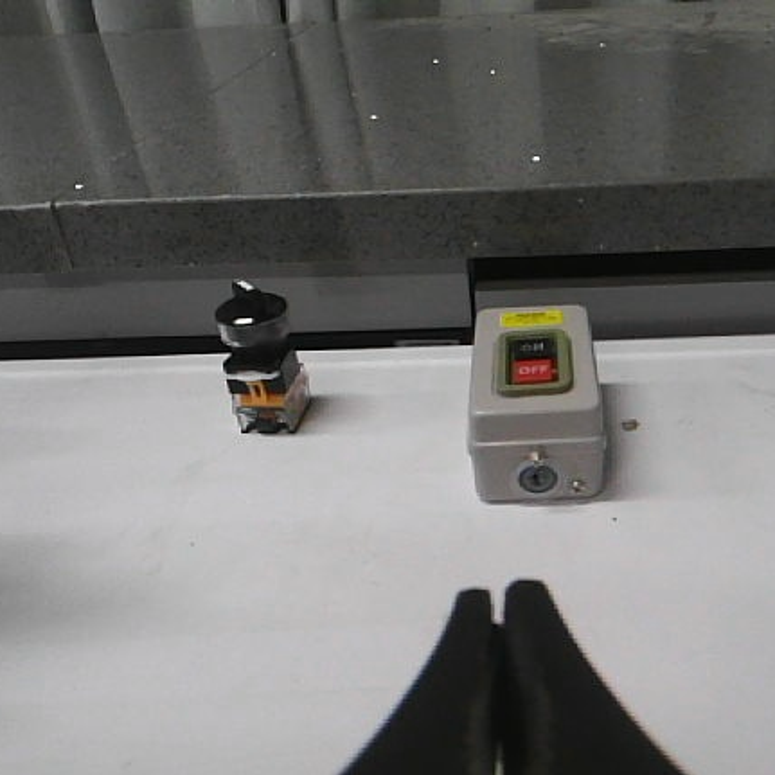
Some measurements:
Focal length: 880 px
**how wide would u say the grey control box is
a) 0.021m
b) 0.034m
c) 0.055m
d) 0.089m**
c)

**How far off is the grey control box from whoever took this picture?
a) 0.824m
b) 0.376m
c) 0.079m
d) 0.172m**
b)

